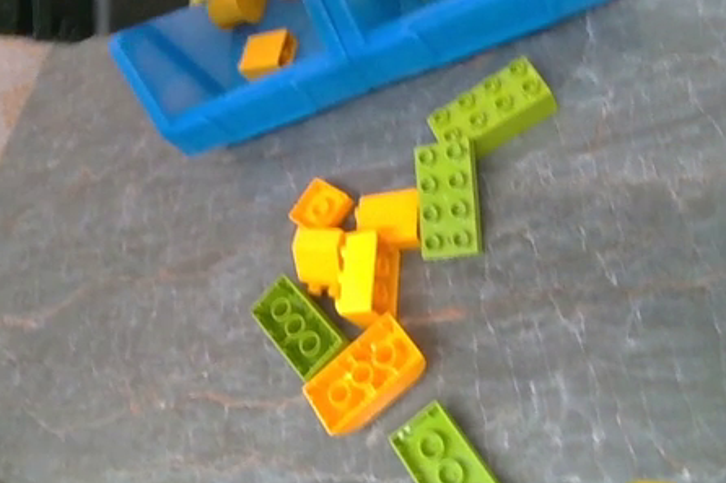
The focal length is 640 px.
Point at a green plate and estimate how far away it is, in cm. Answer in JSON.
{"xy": [454, 475], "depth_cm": 30.1}
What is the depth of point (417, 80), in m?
0.415
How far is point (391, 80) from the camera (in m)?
0.397
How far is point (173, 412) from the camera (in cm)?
42.6
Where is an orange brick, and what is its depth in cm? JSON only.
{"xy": [365, 371], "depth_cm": 33.7}
